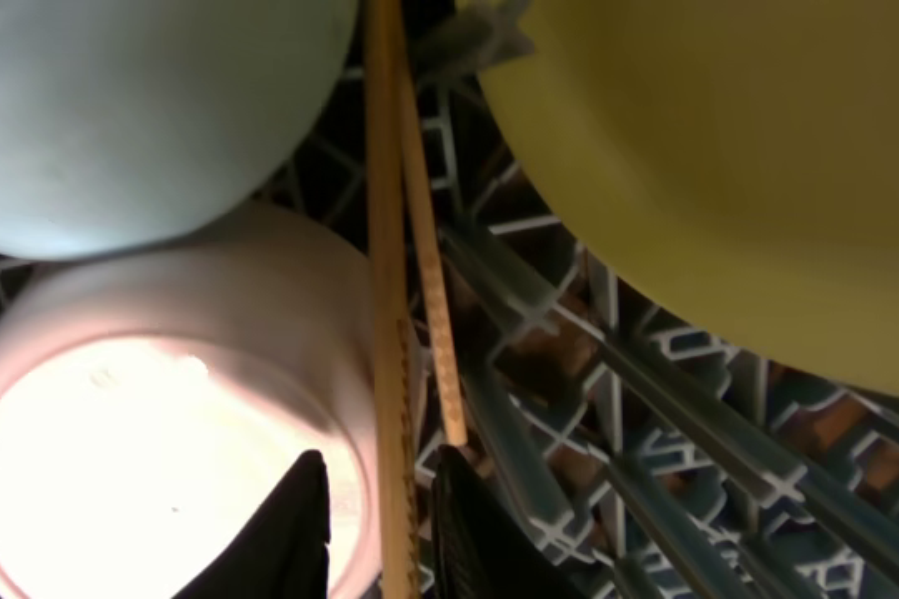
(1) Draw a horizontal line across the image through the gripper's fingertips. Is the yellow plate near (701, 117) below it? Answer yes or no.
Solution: no
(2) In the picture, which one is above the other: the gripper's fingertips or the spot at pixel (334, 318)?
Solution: the spot at pixel (334, 318)
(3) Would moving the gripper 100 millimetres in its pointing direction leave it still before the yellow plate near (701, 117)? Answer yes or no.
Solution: no
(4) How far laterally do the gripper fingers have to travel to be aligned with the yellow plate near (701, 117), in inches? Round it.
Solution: 3 to the right
